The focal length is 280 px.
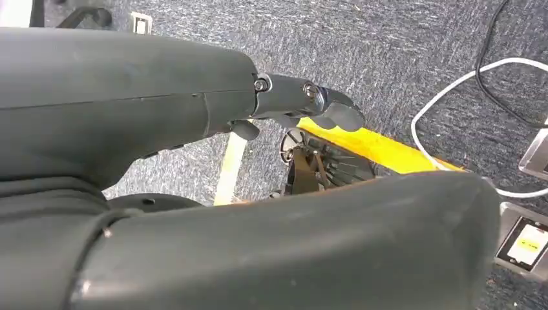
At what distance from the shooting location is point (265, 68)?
0.578m

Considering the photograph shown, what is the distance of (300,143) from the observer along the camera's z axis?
552 mm

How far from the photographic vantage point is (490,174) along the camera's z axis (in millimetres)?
420
